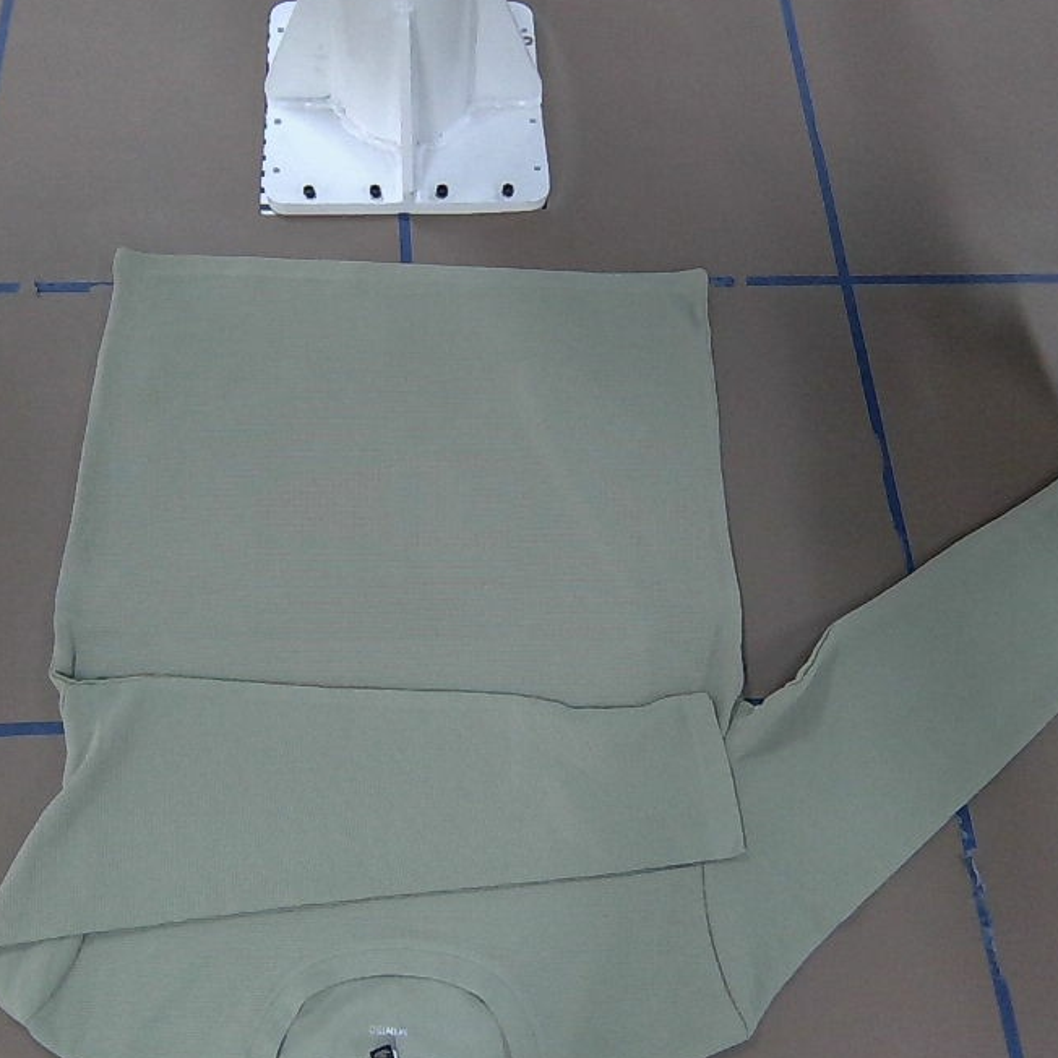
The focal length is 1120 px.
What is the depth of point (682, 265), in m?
1.016
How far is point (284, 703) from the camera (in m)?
0.827
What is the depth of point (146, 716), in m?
0.818
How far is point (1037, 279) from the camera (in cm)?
103.1
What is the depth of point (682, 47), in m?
1.132
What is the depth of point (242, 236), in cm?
101.3
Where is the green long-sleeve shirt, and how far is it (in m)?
(421, 781), 0.808 m
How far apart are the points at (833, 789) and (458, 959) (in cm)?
29.8
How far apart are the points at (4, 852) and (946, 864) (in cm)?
66.7
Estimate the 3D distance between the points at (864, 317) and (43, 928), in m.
0.831
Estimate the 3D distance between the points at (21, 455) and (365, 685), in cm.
34.9
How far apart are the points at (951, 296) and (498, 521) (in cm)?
47.9
